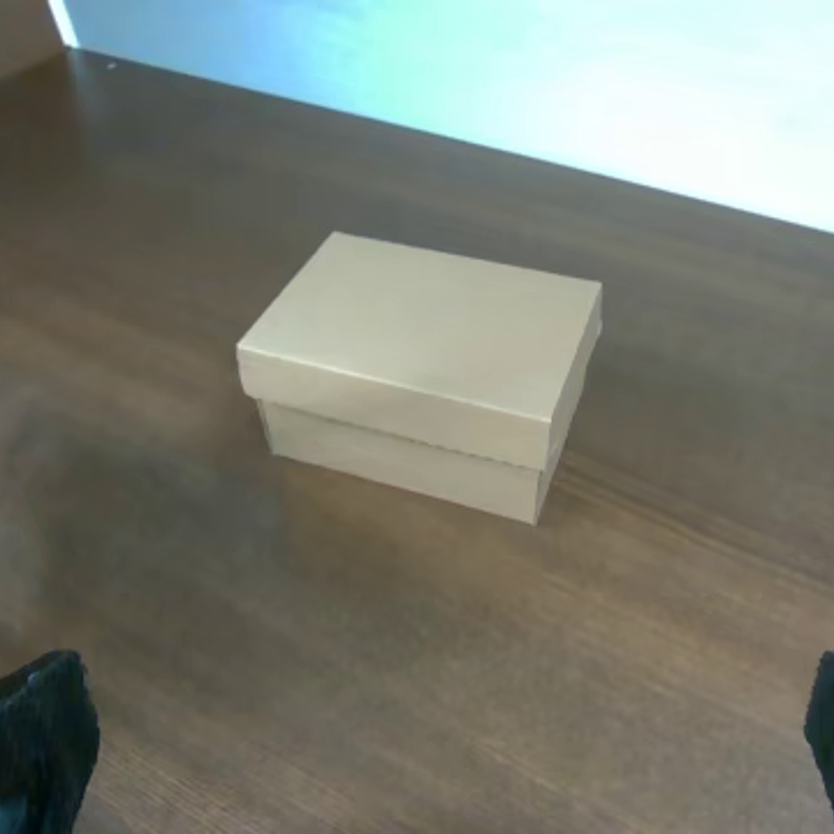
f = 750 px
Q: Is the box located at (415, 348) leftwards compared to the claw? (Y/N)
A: Y
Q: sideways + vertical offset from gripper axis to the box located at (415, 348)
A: 2.9cm left and 8.1cm down
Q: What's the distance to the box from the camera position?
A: 45.3cm
